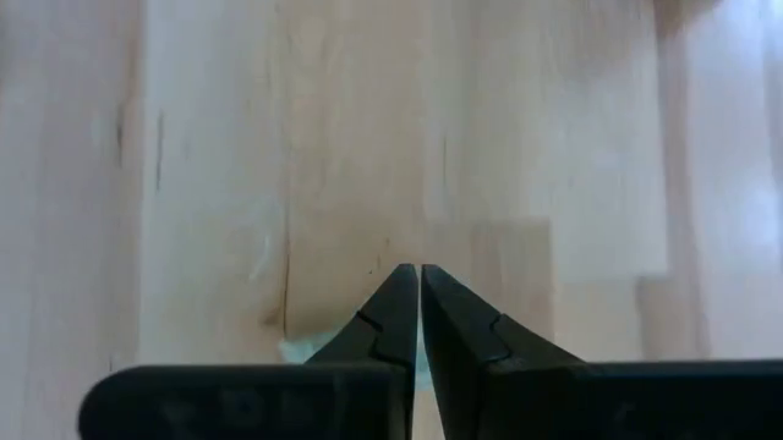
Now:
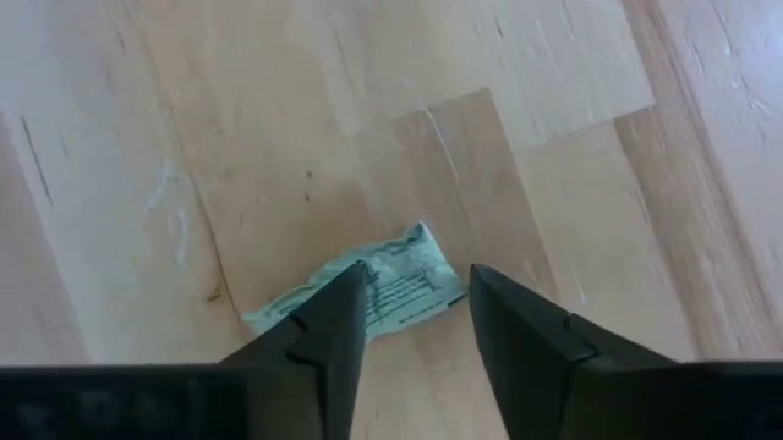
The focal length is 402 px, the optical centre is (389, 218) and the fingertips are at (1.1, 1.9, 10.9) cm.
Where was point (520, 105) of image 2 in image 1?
[571, 244]
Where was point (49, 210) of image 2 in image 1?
[154, 203]
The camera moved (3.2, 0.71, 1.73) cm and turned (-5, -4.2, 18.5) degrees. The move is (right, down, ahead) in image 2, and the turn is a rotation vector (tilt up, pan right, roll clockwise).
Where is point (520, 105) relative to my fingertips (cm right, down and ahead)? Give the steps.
Match in image 1: (571, 244)
Lens distortion: small
Without the rotation = (571, 244) rotated by (5, 4.2, -18.5) degrees = (601, 143)
Disparity in x = 601 - 520 = 81 px
Pixels from centre = 601 - 389 = 212 px
Depth = (focal length × move right - pixels from centre × move ahead) / disparity = (402 × 3.2 - 212 × 1.73) / 81 = (1286.4 - 366.76) / 81 = 919.64 / 81 = 11.4 cm
Right of the camera = (x - centre x) × depth / focal length = (520 - 389) × 11.4 / 402 = 3.7 cm
Down from the camera = (y - centre y) × depth / focal length = (105 - 218) × 11.4 / 402 = -3.2 cm
Offset = (right, down, depth) - fingertips = (3.7, -3.2, 11.4) - (1.1, 1.9, 10.9) = (2.6, -5.1, 0.5) cm
Between the fingers? no
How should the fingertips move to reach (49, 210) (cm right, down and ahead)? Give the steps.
Match in image 1: (154, 203)
Lens distortion: small
Without the rotation = (154, 203) rotated by (5, 4.2, -18.5) degrees = (193, 238)
Disparity in x = 193 - 49 = 144 px
Pixels from centre = 193 - 389 = -196 px
Depth = (focal length × move right - pixels from centre × move ahead) / disparity = (402 × 3.2 - (-196) × 1.73) / 144 = (1286.4 - (-339.08)) / 144 = 1625.48 / 144 = 11.3 cm
Right of the camera = (x - centre x) × depth / focal length = (49 - 389) × 11.3 / 402 = -9.6 cm
Down from the camera = (y - centre y) × depth / focal length = (210 - 218) × 11.3 / 402 = -0.2 cm
Offset = (right, down, depth) - fingertips = (-9.6, -0.2, 11.3) - (1.1, 1.9, 10.9) = (-10.7, -2.1, 0.4) cm
Between the fingers? no
